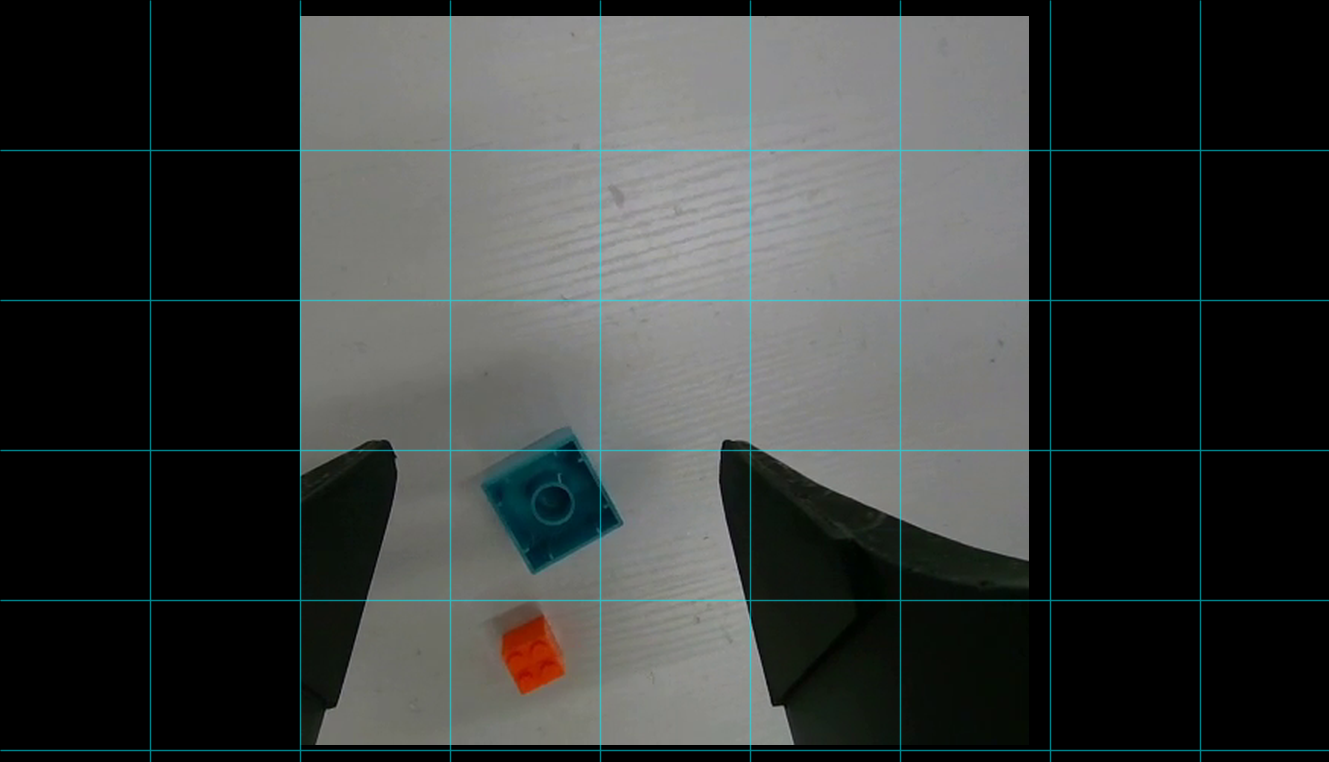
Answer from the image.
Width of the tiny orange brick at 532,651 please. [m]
roughly 0.017 m

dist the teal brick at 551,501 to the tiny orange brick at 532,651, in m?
roughly 0.051 m

